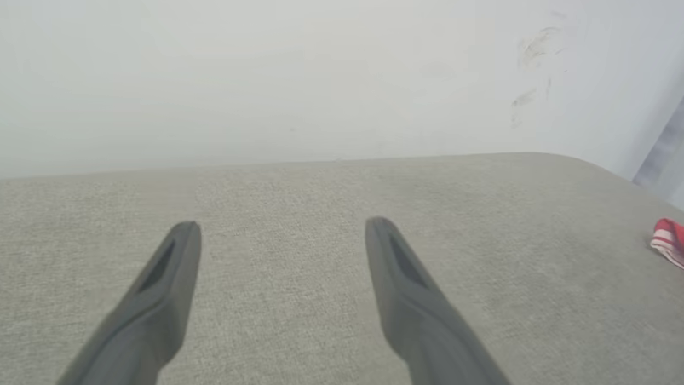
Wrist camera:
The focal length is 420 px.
Q: Is the surface at <512, 328> farther from the camera than the surface at <312, 22>? Return a boolean.
A: False
Q: How much distance separates the camera from the surface at <136, 256>? Tell me briefly.
A: Approximately 26.5 centimetres.
Q: How far from the camera would you say the surface at <351, 35> is? Answer in a sentence.
A: The camera is 59.7 centimetres from the surface at <351, 35>.
Q: how far is it the surface at <602, 159> to the surface at <512, 328>
Tell me briefly.
A: 90.7 centimetres or so.
Q: Could you estimate how far the surface at <237, 72> is from the camera? Answer in a sentence.
A: I'd say 55.3 centimetres.
Q: Depth estimate for the surface at <105, 374>, please. Tell me briefly.
A: Looks like 6.0 centimetres.
Q: Estimate the true distance between the surface at <351, 35> and the surface at <105, 374>. Tell me briefly.
A: Straight line: 59.4 centimetres.
Q: From the camera's point of view, is the surface at <602, 159> more than 50 centimetres away? Return a boolean.
A: True
